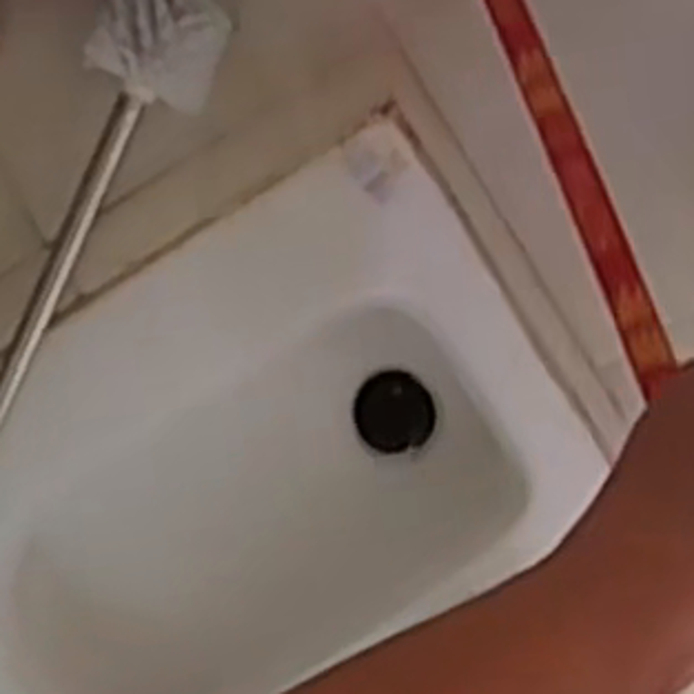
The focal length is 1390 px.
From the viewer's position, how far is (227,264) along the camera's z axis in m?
1.052

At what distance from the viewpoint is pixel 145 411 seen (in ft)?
3.556

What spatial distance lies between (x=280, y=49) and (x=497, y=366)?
0.279 m

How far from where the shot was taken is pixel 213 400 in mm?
1098

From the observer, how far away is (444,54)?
1.013m

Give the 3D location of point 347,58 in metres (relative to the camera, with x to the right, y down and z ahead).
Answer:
(0.001, -0.207, 1.026)

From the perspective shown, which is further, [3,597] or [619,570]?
[3,597]

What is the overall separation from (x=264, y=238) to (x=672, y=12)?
0.344 metres

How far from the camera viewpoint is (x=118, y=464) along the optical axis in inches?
42.89

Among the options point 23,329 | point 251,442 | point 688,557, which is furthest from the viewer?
point 251,442

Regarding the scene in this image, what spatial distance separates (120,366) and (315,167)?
0.210 m

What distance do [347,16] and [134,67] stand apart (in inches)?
6.14

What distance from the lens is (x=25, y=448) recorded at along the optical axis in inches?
41.59

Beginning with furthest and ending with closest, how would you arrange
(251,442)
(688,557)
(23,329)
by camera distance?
1. (251,442)
2. (23,329)
3. (688,557)

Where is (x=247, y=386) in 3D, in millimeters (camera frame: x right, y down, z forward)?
(-78, 32, 1105)

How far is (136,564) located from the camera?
1.115 m

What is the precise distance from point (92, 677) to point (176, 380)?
0.829ft

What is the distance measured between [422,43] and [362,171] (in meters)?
0.101

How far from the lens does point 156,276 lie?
1.046m

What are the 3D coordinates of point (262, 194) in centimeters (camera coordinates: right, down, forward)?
(-6.1, -11.2, 103.9)

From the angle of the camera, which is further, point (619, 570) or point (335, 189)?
point (335, 189)

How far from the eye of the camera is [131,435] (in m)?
1.087
